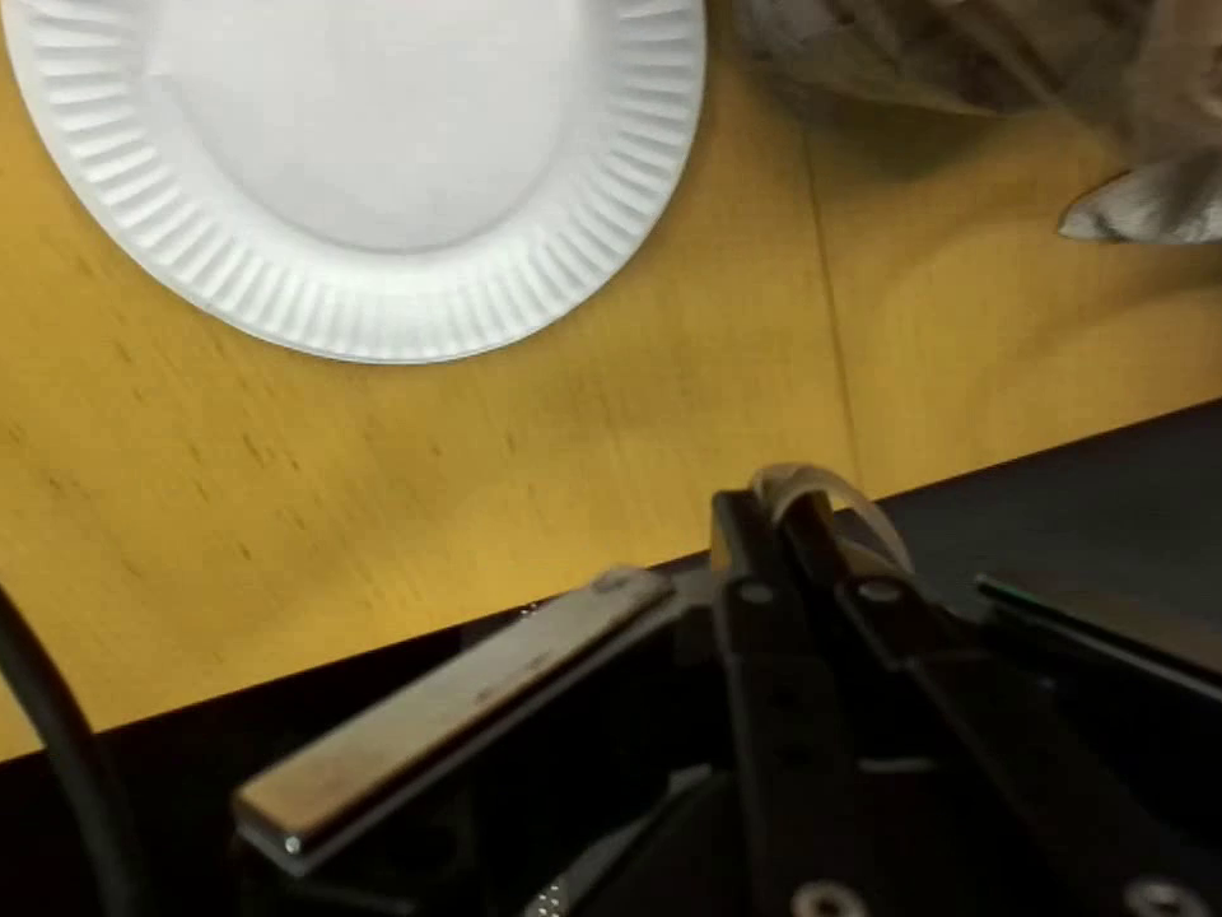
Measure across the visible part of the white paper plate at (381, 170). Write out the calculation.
Actual size ≈ 21.7 cm
Edges: (69, 181), (676, 181)
Apparent size = 676 - 69 = 607 px
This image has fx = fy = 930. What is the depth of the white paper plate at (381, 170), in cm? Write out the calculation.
Depth = focal length · actual size / apparent size = 930 · 21.7 / 607 = 33.2 cm
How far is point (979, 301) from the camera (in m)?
0.406
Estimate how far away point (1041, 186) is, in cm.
37.7
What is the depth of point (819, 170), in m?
0.362
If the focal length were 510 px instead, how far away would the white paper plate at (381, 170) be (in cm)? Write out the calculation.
Depth = focal length · actual size / apparent size = 510 · 21.7 / 607 = 18.2 cm
